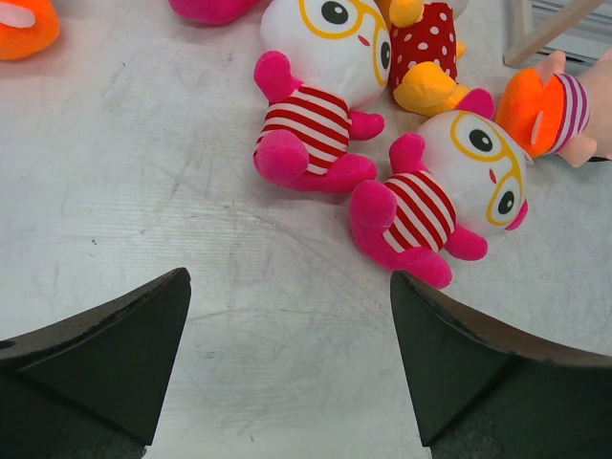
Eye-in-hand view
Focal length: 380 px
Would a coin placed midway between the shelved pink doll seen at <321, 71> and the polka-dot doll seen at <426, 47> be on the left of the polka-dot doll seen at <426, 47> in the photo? yes
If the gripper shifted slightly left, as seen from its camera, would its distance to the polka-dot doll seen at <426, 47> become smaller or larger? larger
